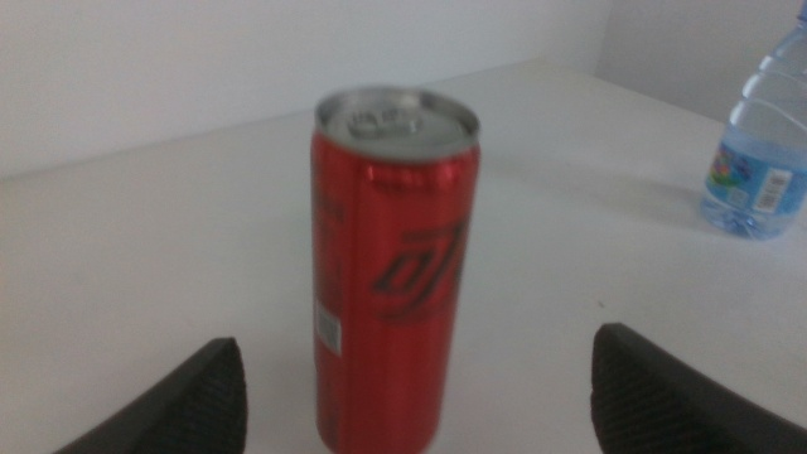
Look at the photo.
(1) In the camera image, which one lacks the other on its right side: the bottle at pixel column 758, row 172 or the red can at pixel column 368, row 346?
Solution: The bottle.
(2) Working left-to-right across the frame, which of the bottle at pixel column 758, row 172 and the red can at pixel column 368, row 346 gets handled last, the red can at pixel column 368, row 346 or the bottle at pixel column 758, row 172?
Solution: The bottle.
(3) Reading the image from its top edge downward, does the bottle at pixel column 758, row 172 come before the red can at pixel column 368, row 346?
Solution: Yes.
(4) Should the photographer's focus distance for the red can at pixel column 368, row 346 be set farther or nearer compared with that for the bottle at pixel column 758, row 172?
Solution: Nearer.
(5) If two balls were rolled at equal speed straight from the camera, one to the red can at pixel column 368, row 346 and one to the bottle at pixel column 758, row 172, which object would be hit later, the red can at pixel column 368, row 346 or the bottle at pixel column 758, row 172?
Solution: The bottle.
